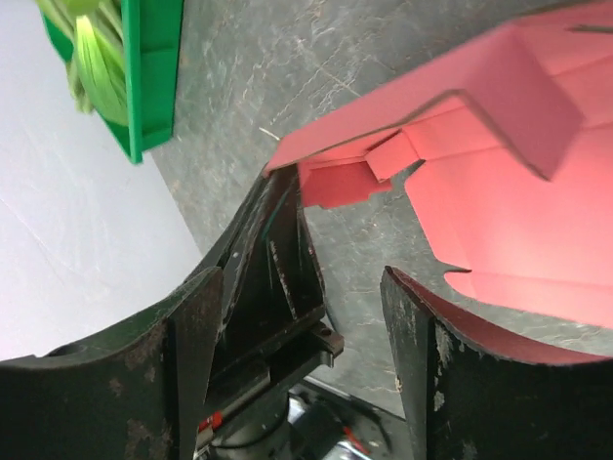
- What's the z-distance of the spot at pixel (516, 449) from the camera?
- approximately 6.2 cm
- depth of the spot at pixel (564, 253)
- approximately 19.2 cm
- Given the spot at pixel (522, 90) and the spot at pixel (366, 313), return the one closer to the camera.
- the spot at pixel (522, 90)
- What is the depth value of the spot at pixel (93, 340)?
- approximately 8.2 cm
